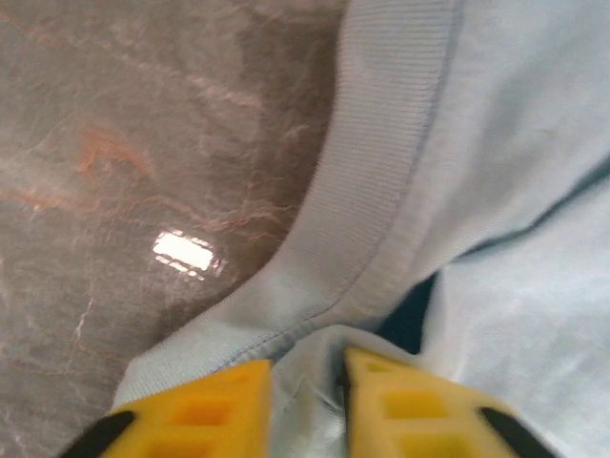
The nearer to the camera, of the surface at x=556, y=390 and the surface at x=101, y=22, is the surface at x=101, y=22.
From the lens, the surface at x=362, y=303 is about 9.6 centimetres away.
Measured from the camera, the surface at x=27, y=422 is 12.7 centimetres away.
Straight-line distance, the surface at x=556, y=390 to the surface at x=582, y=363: 1.2 centimetres.
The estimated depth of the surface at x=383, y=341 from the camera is 9.0 centimetres.
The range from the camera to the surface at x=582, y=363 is 10.5 centimetres.
